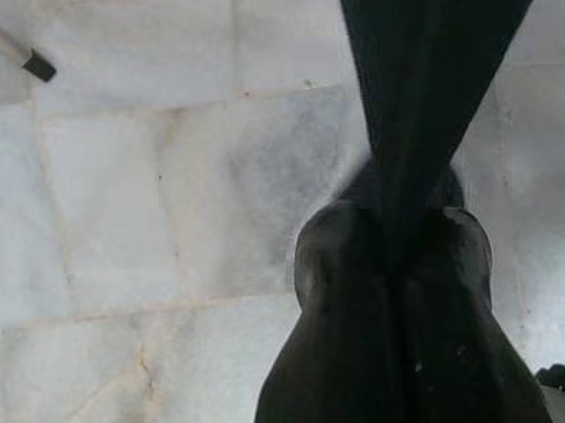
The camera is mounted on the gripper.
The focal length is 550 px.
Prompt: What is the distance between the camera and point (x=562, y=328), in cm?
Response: 60.6 cm

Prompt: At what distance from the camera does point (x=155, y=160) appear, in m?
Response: 0.710 m

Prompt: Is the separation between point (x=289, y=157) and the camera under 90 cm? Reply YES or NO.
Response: YES

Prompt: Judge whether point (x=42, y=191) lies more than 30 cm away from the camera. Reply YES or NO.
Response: YES

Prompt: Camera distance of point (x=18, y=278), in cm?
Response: 73.7 cm

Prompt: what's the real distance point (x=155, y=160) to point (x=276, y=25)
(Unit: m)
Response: 0.229 m

